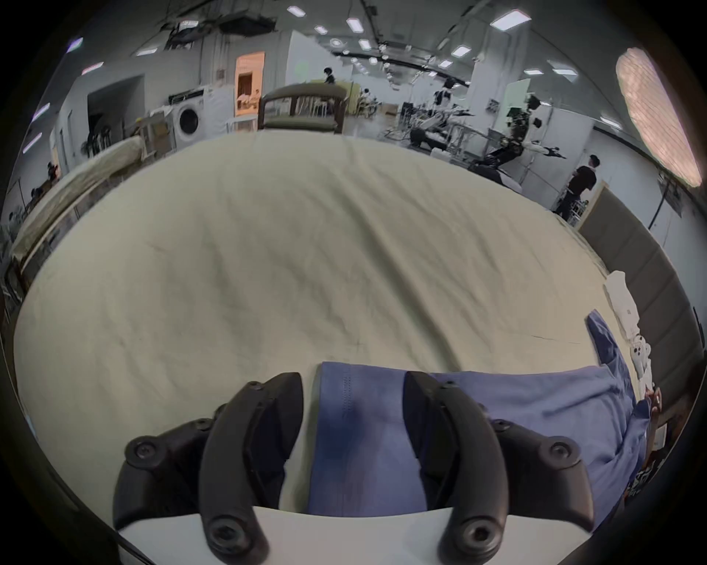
Q1. Point (357, 273) and point (474, 250): distance (cm)? Digits only.
A1. 19.2

Q2. What's the distance from my viewpoint to point (474, 250) (cm)? Digits only.
A2. 27.2

Q3. Does point (266, 367) or point (357, 129) sit farther from the camera?
A3. point (357, 129)

Q4. For point (462, 311) and point (342, 384), whose distance to the camera is larger?
A4. point (462, 311)

